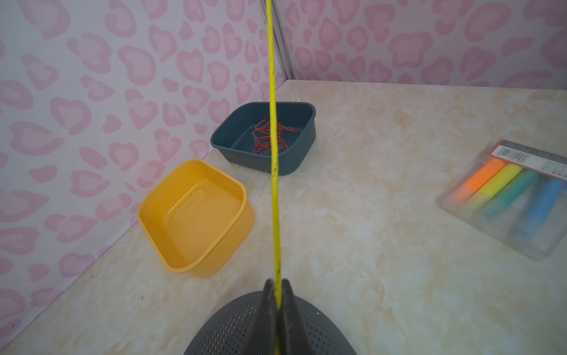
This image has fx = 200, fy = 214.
Weighing the point at column 146, row 14 against the yellow rectangular plastic tub @ column 226, row 243 for camera distance, the nearer is the yellow rectangular plastic tub @ column 226, row 243.
Weighing the dark grey round perforated disc @ column 233, row 325 against the point at column 392, row 114 for camera distance, the nearer is the dark grey round perforated disc @ column 233, row 325.
Weighing the point at column 361, row 320 against the point at column 299, row 318 for camera distance, the nearer is the point at column 299, row 318.
Weighing the point at column 423, row 263 against the point at column 154, row 264 for camera distance, the nearer is the point at column 423, row 263.
